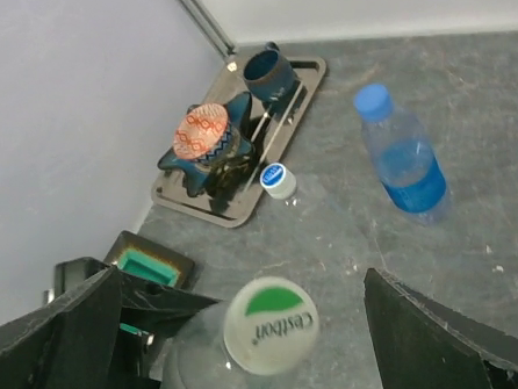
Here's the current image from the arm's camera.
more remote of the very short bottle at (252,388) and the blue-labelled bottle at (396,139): The blue-labelled bottle.
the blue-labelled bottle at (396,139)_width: 6.2 cm.
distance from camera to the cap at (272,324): 16.0 cm.
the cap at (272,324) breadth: 3.5 cm.
